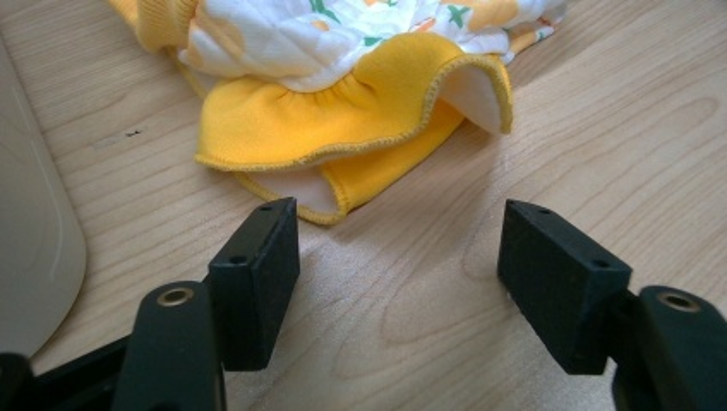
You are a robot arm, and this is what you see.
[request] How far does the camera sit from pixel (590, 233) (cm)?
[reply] Roughly 11.3 centimetres.
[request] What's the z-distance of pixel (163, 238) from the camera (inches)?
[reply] It's about 4.4 inches away.
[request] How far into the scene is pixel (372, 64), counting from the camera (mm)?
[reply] That's 103 millimetres.
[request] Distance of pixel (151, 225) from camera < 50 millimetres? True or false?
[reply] False.
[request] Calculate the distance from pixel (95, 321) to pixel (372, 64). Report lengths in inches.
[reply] Close to 4.0 inches.
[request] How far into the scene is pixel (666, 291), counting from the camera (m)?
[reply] About 0.061 metres.
